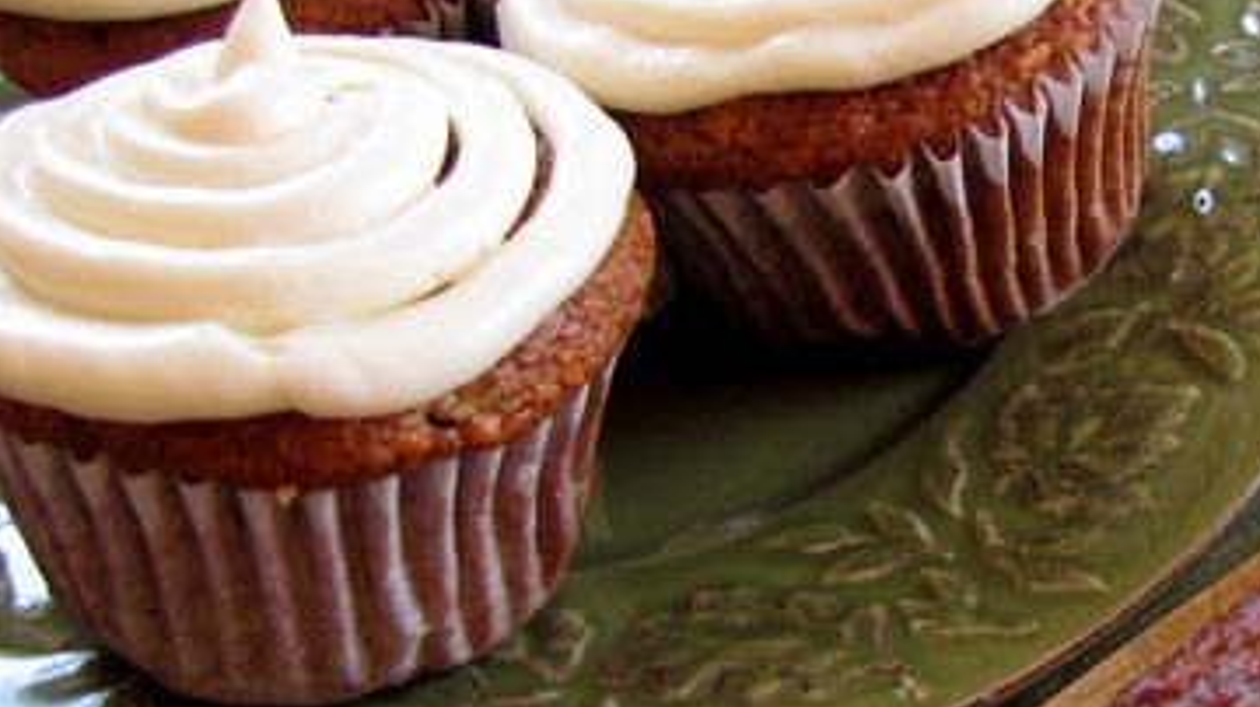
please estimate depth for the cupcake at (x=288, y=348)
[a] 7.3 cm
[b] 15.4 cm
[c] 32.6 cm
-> c
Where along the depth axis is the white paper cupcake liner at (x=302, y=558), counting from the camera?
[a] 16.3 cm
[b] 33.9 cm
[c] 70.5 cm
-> b
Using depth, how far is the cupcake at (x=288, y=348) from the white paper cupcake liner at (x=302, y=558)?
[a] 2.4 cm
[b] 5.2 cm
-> a
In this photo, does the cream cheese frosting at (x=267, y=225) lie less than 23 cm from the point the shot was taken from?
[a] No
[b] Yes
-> a
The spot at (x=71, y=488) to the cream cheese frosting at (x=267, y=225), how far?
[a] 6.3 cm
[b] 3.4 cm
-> b
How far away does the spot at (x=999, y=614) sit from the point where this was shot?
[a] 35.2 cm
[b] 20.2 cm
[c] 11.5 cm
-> a
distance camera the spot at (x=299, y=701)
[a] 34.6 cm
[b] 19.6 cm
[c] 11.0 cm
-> a
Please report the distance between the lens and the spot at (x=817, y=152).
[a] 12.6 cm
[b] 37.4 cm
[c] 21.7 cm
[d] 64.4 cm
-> b
